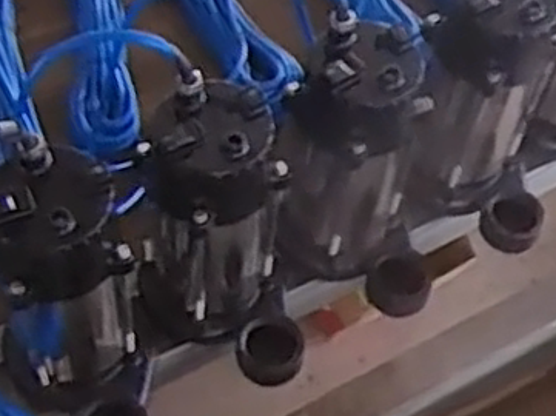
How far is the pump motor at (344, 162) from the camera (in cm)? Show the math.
Endpoints: (371, 21), (373, 306)
Real span ≈ 23.5 cm
Span in the image = √((373 − 371)² + (306 − 21)²) = 285 px
Focal length ≈ 1000 px
Depth = focal length × real span / span in the image = 1000 × 23.5 / 285 = 82.5 cm
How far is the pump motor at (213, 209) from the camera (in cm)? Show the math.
Endpoints: (225, 79), (253, 381)
Real span ≈ 23.6 cm
Span in the image = √((253 − 225)² + (381 − 79)²) = 303 px
Depth = focal length × real span / span in the image = 1000 × 23.6 / 303 = 77.9 cm
